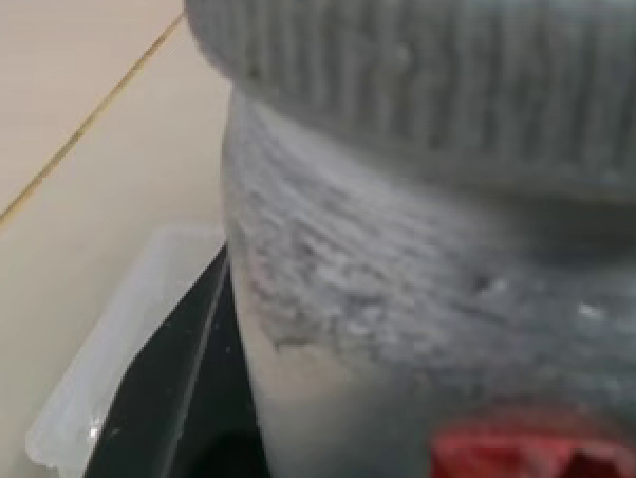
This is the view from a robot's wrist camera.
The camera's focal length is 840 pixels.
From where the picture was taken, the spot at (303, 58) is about 2.1in away.
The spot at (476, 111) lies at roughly 1.9in from the camera.
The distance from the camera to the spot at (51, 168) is 15.4in.
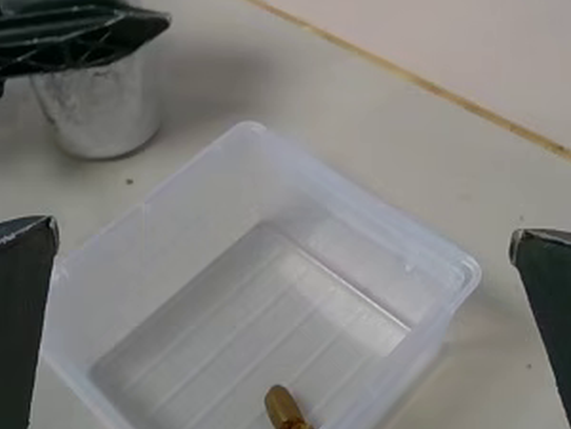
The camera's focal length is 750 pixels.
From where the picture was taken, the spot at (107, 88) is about 11.3in away.
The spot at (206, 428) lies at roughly 9.2in from the camera.
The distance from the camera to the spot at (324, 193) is 11.1in.
